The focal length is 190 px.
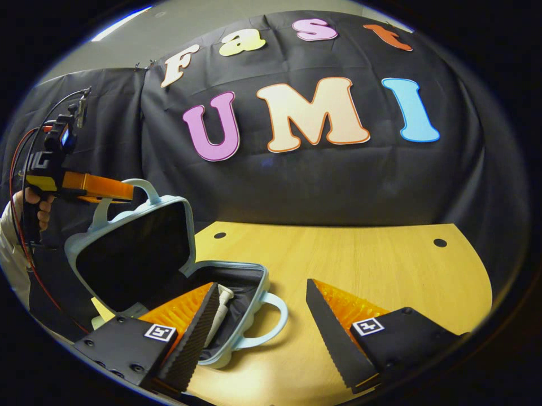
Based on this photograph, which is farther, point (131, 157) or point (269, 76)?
point (131, 157)

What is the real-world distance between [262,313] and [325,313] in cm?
31.5

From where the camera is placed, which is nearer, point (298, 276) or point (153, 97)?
point (298, 276)

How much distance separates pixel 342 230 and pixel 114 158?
1169 millimetres

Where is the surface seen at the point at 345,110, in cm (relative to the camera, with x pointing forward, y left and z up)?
(52.8, -26.8, 37.1)

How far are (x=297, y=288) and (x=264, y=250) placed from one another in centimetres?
21.7

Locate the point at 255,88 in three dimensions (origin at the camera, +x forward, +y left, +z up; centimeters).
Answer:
(58.8, 5.3, 51.9)

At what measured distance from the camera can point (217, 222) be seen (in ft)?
2.878

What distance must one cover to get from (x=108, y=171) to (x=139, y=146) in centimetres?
25.7

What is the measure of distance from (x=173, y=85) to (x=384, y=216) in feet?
4.041

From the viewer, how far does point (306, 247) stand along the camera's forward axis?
0.577 m

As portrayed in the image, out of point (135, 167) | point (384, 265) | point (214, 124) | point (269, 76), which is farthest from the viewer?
point (135, 167)

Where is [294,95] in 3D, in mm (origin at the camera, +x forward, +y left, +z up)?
(563, -96, 459)

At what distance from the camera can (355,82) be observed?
1.540 feet

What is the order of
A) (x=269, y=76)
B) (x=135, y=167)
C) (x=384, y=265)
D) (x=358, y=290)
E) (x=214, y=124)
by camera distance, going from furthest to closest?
(x=135, y=167)
(x=214, y=124)
(x=269, y=76)
(x=384, y=265)
(x=358, y=290)

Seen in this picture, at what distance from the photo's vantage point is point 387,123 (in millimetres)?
485

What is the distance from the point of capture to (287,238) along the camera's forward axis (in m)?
0.652

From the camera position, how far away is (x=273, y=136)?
0.640 m

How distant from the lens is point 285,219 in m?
0.757

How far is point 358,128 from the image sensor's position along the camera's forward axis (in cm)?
53.1

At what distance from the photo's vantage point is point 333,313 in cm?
8.7

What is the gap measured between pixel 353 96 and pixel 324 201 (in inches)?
18.54

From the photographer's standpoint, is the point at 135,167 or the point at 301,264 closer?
the point at 301,264
